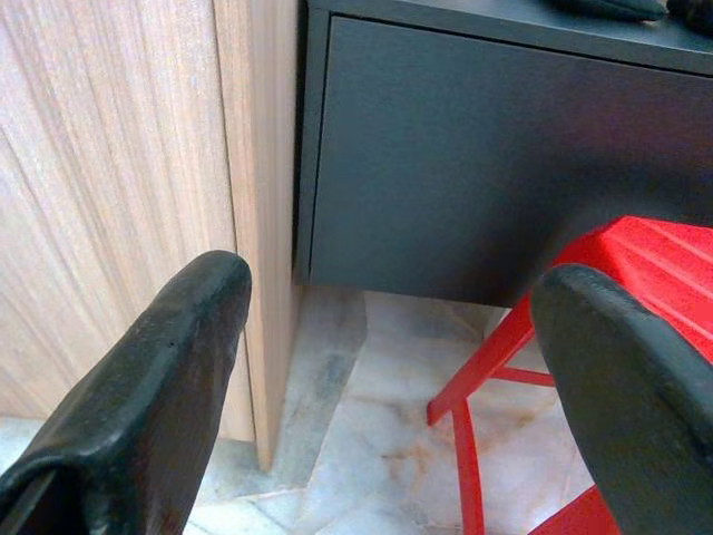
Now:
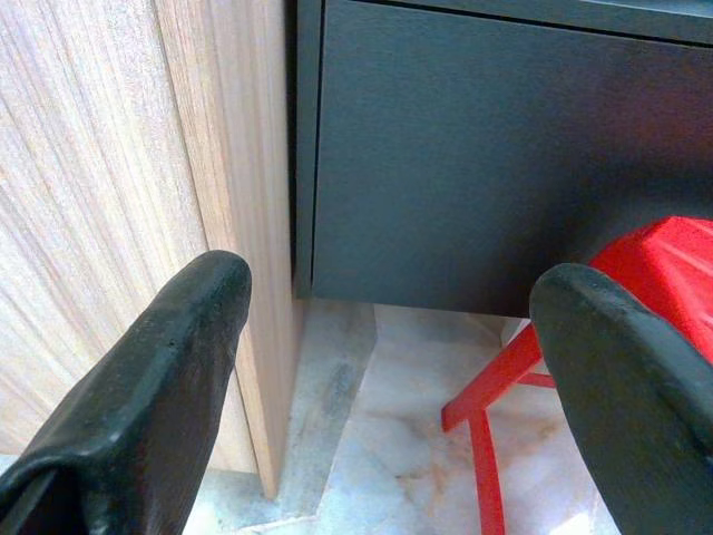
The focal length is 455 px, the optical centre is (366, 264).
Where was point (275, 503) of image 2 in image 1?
[269, 475]
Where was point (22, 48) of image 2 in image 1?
[114, 40]
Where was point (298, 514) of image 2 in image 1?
[289, 486]
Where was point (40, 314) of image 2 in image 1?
[84, 267]
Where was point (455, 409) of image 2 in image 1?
[439, 399]
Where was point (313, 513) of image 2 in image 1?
[304, 486]
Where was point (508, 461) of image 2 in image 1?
[487, 446]
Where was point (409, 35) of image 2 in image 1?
[400, 48]
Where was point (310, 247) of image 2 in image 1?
[310, 234]
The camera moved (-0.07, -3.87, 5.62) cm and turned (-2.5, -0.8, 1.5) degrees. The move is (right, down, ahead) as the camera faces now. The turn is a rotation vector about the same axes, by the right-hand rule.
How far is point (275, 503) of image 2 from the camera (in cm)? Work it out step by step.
In image 1: (269, 475)
Lens distortion: small
With the camera's turn undone = (269, 475) rotated by (2.5, 0.8, -1.5) degrees = (283, 453)
Parallax in y = 453 - 503 = -50 px
Pixels from centre = 453 - 264 = 189 px
Depth = (focal length · move down - pixels from centre · move ahead) / parallax = (455 · (-3.87) - 189 · 5.62) / (-50) = (-1760.85 - 1062.18) / (-50) = -2823.03 / (-50) = 56.5 cm
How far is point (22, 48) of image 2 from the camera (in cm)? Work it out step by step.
In image 1: (114, 40)
Lens distortion: small
With the camera's turn undone = (114, 40) rotated by (2.5, 0.8, -1.5) degrees = (111, 23)
Parallax in x = 111 - 22 = 89 px
Pixels from centre = 111 - 366 = -255 px
Depth = (focal length · move right - pixels from centre · move ahead) / parallax = (455 · (-0.07) - (-255) · 5.62) / 89 = (-31.85 - (-1433.1)) / 89 = 1401.25 / 89 = 15.7 cm
